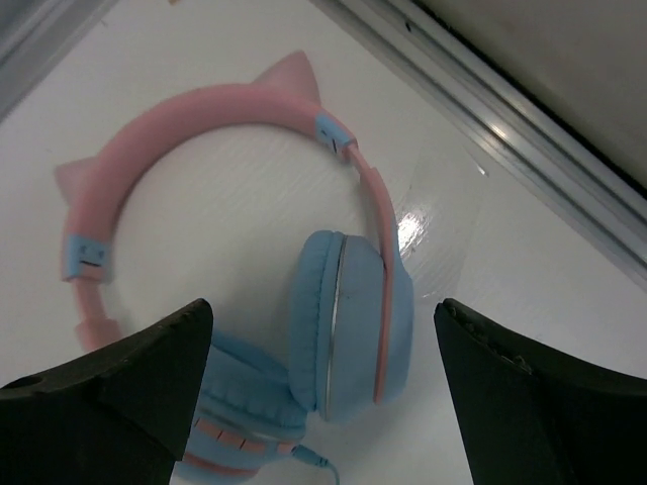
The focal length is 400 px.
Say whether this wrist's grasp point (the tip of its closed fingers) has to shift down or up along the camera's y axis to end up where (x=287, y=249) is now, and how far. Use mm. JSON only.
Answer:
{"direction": "up", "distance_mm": 21}

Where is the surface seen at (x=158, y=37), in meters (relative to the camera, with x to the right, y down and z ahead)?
(-0.110, -0.134, 0.254)

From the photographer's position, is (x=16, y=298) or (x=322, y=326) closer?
(x=322, y=326)

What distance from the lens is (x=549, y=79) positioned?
261 mm

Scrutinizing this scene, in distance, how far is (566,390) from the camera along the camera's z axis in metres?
0.068

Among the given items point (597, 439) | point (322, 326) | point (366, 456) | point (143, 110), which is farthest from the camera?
point (143, 110)

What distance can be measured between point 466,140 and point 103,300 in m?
0.243

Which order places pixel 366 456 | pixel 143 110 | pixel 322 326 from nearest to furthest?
pixel 322 326, pixel 366 456, pixel 143 110

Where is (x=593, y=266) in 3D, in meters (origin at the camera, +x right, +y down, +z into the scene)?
(0.157, 0.012, 0.234)

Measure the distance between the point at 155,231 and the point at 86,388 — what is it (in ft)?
0.616

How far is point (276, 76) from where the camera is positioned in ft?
0.815

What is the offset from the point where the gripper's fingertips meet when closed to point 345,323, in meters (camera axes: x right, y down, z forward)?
(0.009, 0.009, 0.015)

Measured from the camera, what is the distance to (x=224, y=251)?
0.792 ft

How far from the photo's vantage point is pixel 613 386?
6.5 centimetres

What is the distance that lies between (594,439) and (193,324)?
0.347ft

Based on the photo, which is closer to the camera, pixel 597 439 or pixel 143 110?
pixel 597 439

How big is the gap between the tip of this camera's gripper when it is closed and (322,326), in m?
0.017

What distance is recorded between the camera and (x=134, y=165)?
24.0 centimetres

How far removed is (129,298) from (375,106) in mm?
191

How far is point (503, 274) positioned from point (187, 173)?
0.202 m

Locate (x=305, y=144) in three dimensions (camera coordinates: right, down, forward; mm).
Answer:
(-14, -62, 245)

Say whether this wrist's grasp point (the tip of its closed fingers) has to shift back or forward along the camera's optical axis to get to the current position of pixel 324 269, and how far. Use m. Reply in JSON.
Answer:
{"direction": "forward", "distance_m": 0.019}

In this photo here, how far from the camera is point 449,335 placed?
0.132 metres

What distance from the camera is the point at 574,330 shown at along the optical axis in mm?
231

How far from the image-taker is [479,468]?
0.108m

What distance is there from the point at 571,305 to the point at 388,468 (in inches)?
5.65
